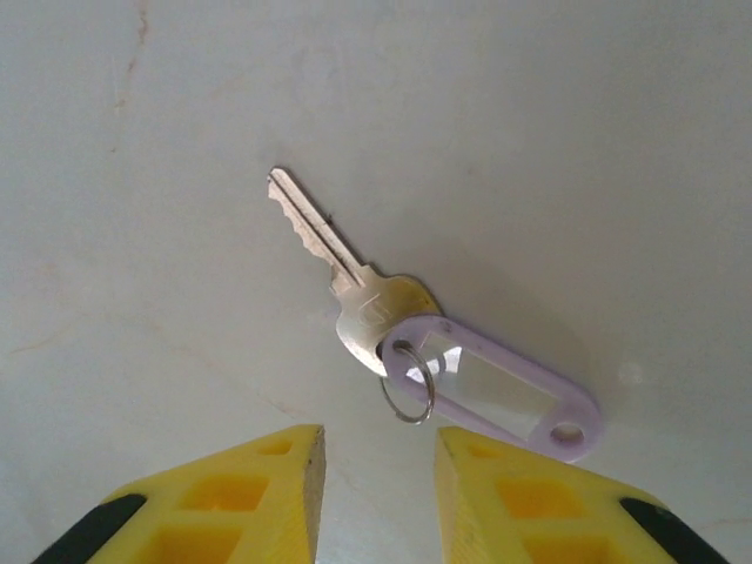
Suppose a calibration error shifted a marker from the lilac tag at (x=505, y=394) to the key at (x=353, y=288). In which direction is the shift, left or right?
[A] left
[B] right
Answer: A
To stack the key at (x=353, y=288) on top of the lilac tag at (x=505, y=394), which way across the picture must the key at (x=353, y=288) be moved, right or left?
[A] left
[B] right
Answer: B
